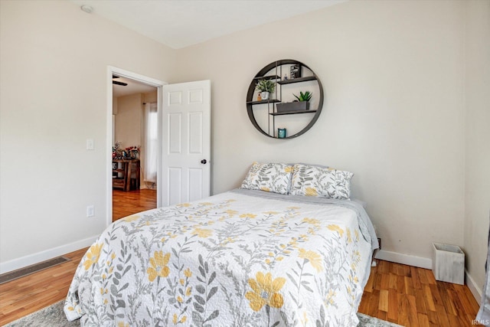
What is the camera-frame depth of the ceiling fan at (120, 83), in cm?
547.7
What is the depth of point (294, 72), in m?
2.900
